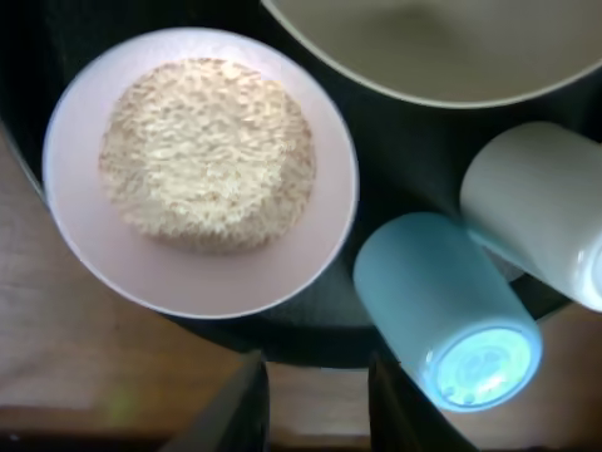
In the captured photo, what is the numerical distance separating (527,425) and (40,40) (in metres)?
0.40

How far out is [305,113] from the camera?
18.5 cm

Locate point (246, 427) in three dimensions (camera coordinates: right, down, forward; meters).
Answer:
(-0.009, 0.035, 0.071)

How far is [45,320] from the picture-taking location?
236 millimetres

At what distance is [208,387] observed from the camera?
0.869 ft

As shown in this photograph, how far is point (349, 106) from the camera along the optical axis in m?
0.20

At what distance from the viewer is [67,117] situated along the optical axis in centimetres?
15.0

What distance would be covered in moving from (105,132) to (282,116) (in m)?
0.08

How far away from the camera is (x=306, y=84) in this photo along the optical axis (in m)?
0.15

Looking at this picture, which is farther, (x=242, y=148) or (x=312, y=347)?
(x=312, y=347)

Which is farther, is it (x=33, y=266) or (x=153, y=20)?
(x=33, y=266)

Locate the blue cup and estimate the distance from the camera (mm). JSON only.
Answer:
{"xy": [447, 313], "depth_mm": 171}

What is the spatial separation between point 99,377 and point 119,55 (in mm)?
197

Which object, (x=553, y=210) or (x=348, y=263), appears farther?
(x=348, y=263)

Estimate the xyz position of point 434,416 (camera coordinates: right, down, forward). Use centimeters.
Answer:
(2.1, 3.0, 6.2)

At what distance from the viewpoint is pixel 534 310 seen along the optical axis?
26.2 cm

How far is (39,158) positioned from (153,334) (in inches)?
4.59

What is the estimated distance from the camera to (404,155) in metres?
0.21
